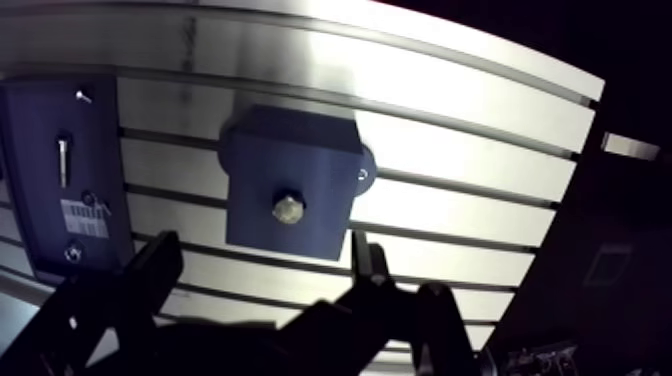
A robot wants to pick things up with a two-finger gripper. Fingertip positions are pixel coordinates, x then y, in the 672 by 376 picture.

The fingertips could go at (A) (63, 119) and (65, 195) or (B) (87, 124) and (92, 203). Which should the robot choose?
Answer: A

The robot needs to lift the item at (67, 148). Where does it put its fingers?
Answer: [[53, 156], [80, 163]]

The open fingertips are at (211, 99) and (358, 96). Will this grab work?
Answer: No

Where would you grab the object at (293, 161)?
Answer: [[223, 175], [362, 197]]

